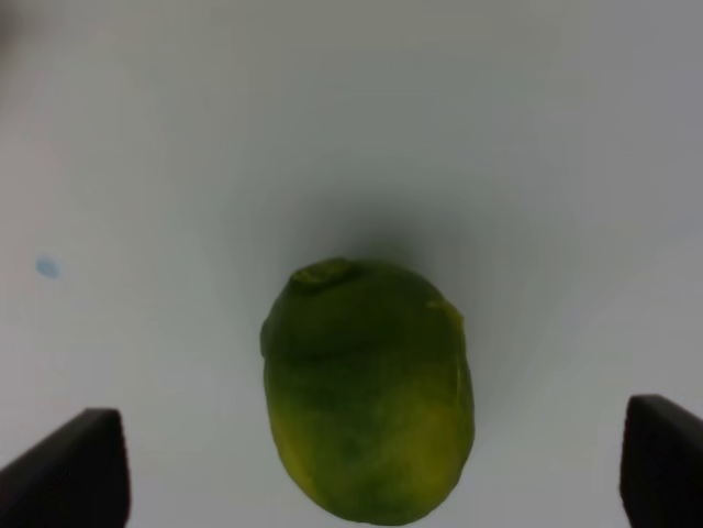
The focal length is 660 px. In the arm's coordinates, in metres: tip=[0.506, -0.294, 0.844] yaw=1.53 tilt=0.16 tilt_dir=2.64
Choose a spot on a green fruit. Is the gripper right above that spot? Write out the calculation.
Green fruit: pixel (367, 380)
Where the gripper would land: (352, 329)
Gap right in the image: about 0.003 m
Gap up in the image: about -0.012 m
Image right, in the arm's axes = (cos(yaw), sin(yaw)) = (cos(1.53), sin(1.53)) = (0.041, 0.999)
Image up, in the arm's axes = (-sin(yaw), cos(yaw)) = (-0.999, 0.041)
Move = gap right * image right + gap up * image up = 0.003 * (0.041, 0.999) + (-0.012) * (-0.999, 0.041) = (0.012, 0.003) m
New position = tip + move = (0.506, -0.294) + (0.012, 0.003) = (0.518, -0.291) m
Length of the move = sqrt(0.012^2 + 0.003^2) = 0.012 m
Lined up (within 0.02 m)? 0.012 < 0.02, so yes
